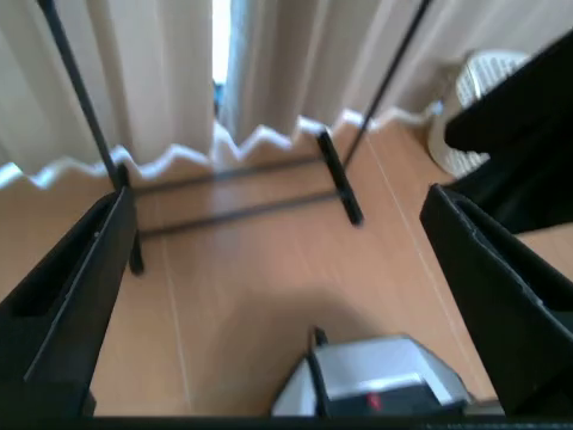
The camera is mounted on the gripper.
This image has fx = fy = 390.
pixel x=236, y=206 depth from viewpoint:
133cm
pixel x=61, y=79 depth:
96cm
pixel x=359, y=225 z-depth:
137cm
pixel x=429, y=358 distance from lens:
95cm
